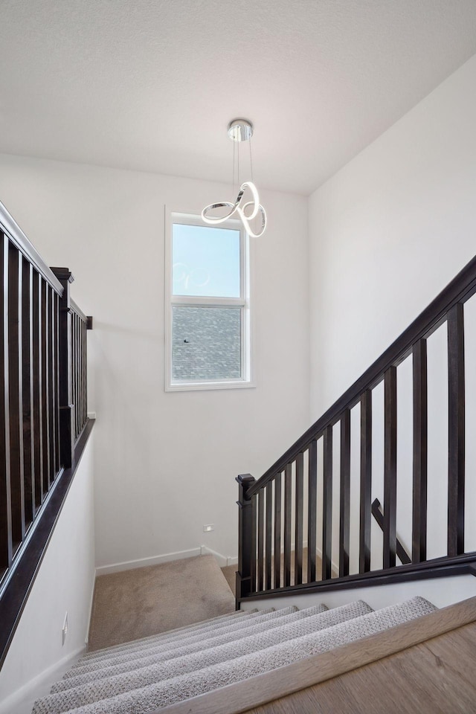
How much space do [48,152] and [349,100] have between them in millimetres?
2288

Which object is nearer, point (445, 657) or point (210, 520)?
point (445, 657)

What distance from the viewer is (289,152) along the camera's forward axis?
294 cm

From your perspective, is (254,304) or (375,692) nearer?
(375,692)

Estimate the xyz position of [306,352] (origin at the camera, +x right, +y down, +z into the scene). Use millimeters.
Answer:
(704, -42, 3779)

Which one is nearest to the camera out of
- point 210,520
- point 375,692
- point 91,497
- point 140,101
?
point 375,692

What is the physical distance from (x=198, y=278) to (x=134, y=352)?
3.07ft

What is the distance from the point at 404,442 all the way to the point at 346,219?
1915mm

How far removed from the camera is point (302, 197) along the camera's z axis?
12.3 ft

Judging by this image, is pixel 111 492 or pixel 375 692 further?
pixel 111 492

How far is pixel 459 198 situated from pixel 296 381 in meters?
2.12

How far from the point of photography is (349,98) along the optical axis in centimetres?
234

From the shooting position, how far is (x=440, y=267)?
226cm

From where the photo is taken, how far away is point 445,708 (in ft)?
2.16

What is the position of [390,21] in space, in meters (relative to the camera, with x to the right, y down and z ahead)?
(0.75, -1.66, 1.80)

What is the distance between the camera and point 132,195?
3.22 m

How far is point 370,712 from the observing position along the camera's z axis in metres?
0.65

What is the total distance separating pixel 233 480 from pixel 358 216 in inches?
103

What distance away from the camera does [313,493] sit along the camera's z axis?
1.60 m

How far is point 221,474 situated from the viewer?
347 cm

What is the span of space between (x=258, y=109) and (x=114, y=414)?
257 centimetres

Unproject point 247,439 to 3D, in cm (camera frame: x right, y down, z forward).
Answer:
(9, 80, 356)

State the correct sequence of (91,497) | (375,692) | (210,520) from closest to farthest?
(375,692) → (91,497) → (210,520)
